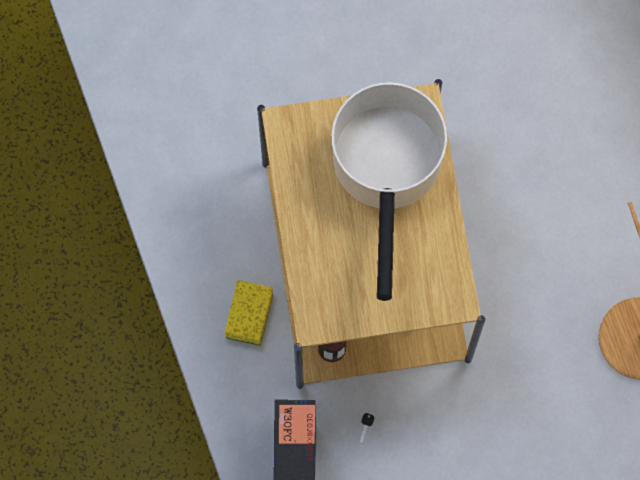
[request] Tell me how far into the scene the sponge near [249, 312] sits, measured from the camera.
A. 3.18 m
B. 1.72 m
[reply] A.
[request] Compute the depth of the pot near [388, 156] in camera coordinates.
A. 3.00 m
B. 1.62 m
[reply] A.
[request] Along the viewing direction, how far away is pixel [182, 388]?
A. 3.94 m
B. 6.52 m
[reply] A.
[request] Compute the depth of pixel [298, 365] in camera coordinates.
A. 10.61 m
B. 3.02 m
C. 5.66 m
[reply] B.
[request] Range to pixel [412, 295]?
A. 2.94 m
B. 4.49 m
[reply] A.
